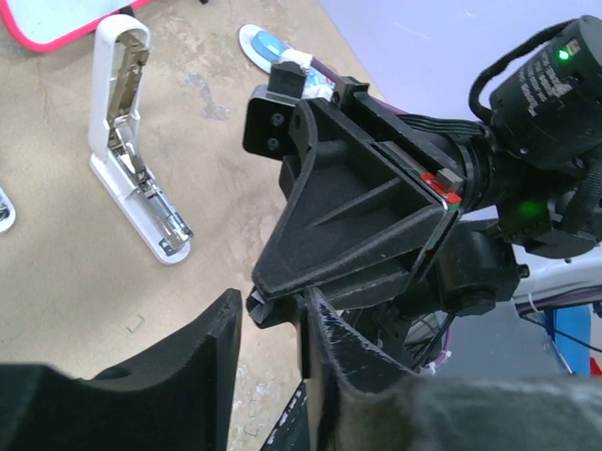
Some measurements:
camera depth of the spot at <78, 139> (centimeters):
30.7
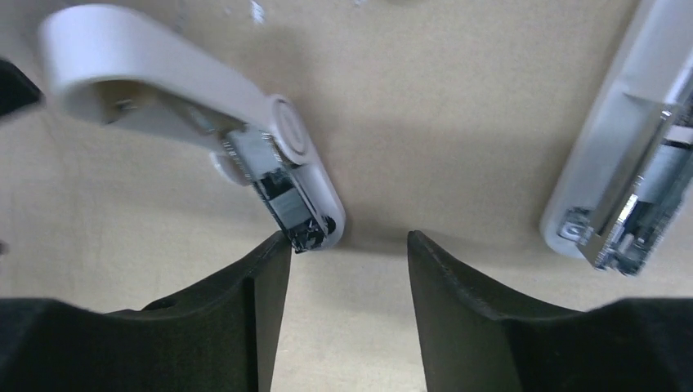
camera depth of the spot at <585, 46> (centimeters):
11.5
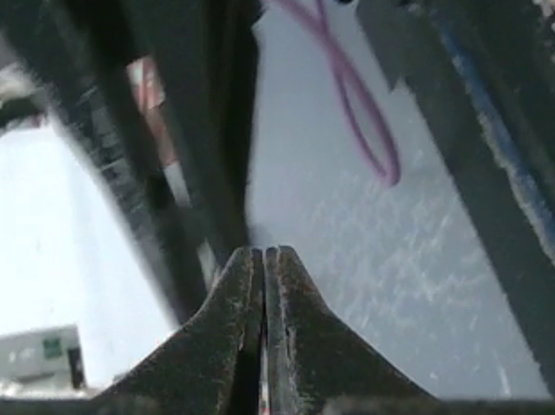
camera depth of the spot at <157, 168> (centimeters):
15.8
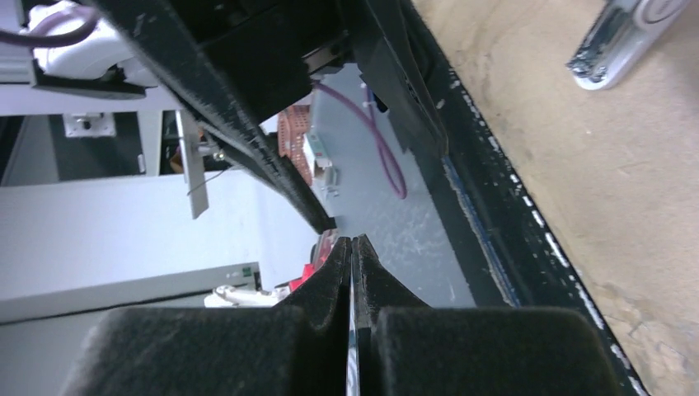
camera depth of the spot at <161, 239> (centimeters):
279.3
